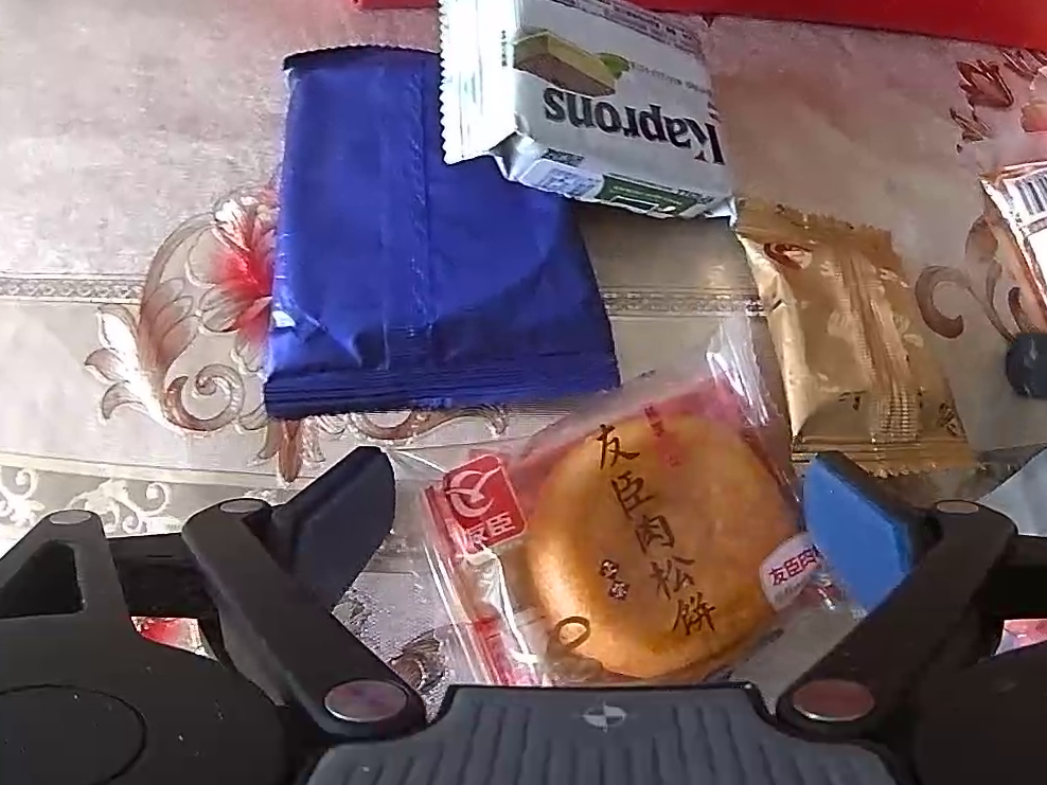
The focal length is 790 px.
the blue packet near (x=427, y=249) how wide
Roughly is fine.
The real width of the blue packet near (x=427, y=249) is roughly 7cm.

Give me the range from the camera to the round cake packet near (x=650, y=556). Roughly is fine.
The round cake packet near (x=650, y=556) appears at a camera distance of 14cm.

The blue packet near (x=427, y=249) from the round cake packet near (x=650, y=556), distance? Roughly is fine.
The blue packet near (x=427, y=249) and the round cake packet near (x=650, y=556) sit about 8cm from each other.

